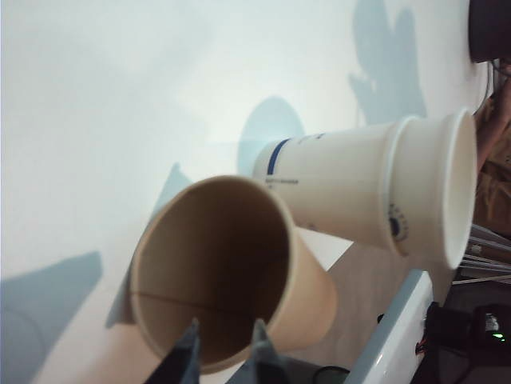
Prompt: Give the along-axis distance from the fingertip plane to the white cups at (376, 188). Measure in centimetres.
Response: Roughly 8.2 cm ahead of the tips.

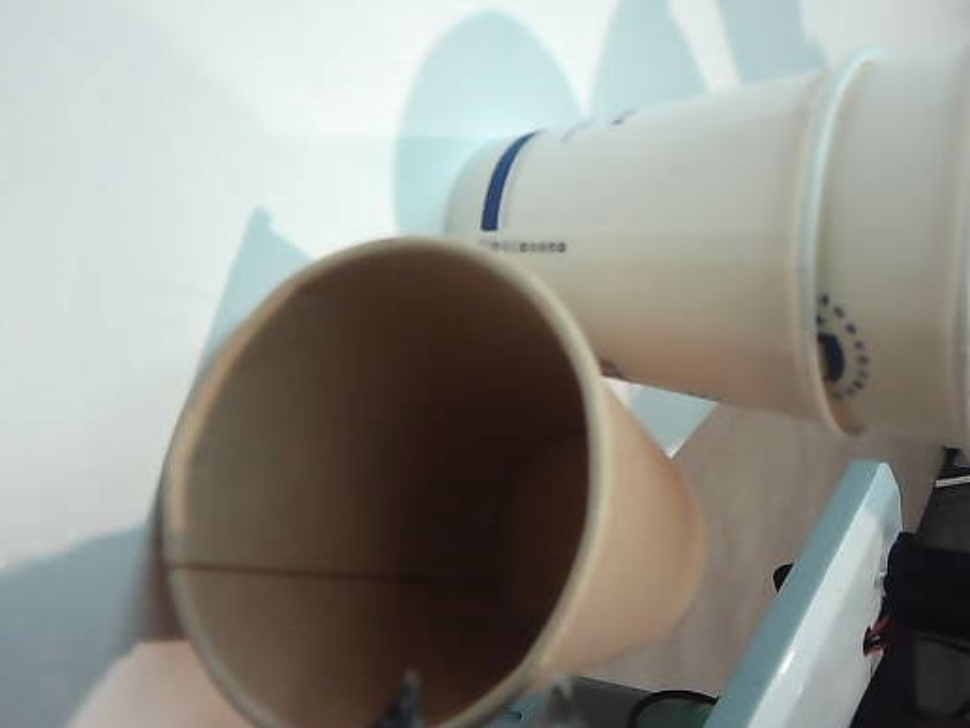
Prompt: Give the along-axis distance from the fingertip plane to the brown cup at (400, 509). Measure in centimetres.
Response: Roughly 7.6 cm ahead of the tips.

